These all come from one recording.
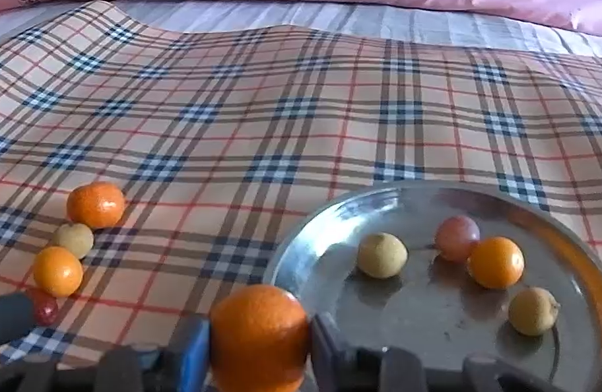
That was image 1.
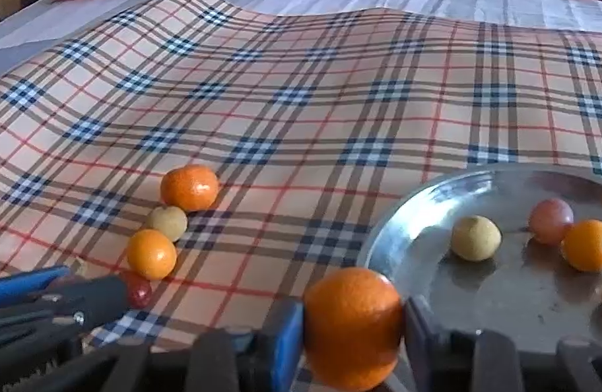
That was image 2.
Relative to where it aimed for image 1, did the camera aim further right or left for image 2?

left

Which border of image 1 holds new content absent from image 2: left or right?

right

